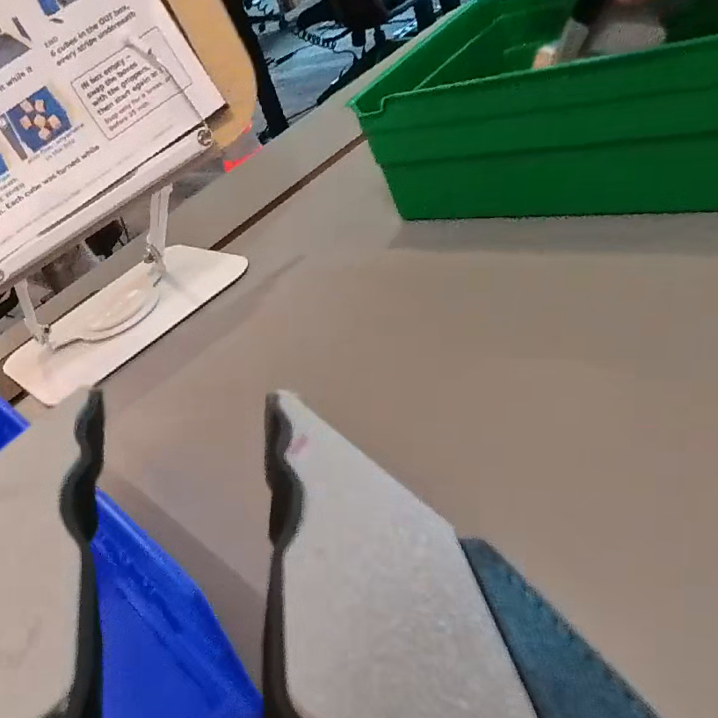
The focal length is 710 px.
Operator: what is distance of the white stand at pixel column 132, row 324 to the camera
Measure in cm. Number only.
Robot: 61.5
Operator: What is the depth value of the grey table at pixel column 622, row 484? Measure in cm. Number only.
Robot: 33.5
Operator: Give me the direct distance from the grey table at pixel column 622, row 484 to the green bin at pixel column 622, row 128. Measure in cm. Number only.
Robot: 23.6
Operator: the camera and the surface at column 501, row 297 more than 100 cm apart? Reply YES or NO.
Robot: NO
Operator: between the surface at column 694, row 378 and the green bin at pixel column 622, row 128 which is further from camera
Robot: green bin at pixel column 622, row 128
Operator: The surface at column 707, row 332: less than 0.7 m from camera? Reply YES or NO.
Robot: YES
